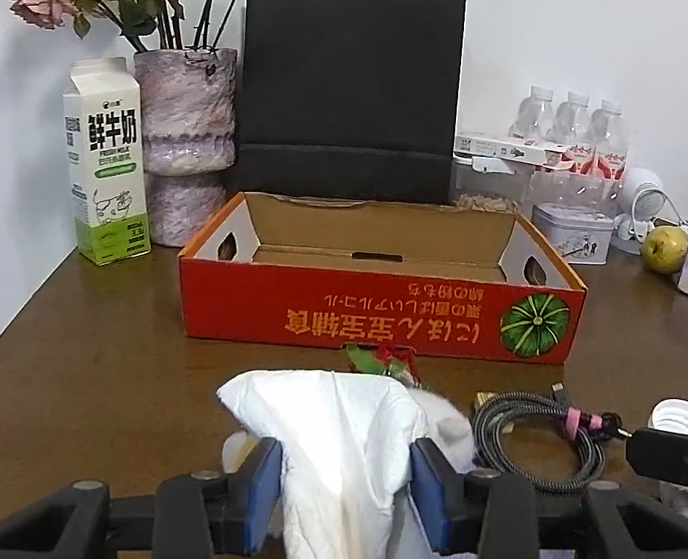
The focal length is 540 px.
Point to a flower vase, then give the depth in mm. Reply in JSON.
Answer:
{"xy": [187, 125], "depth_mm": 584}

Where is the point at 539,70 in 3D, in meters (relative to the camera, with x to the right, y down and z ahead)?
(0.286, -0.312, 0.726)

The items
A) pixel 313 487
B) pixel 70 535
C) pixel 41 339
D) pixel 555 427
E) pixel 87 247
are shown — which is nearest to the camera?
pixel 70 535

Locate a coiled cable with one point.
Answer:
(540, 437)

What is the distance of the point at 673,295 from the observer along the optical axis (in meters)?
0.62

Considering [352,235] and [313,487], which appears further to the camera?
[352,235]

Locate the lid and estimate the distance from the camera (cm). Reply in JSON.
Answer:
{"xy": [681, 419], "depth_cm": 18.2}

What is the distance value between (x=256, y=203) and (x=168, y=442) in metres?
0.36

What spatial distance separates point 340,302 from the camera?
1.384 ft

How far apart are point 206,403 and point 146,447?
6.0 cm

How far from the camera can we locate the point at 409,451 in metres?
0.14

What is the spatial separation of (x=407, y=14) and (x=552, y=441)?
0.48 m

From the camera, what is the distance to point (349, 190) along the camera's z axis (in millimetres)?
648

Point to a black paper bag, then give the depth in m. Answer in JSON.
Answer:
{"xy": [350, 89], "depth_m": 0.606}

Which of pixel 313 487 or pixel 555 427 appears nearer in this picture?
pixel 313 487

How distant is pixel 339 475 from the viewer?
0.14 m

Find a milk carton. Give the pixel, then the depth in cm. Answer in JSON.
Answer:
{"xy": [107, 169], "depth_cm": 55.7}

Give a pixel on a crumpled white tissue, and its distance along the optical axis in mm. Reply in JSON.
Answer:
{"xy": [343, 474], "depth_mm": 138}

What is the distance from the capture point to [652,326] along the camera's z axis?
52.3cm

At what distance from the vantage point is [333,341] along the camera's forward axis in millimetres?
437

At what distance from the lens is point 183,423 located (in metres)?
0.34

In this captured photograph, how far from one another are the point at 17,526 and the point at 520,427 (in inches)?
13.28

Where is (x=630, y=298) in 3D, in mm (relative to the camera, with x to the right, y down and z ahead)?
(347, 18, 595)
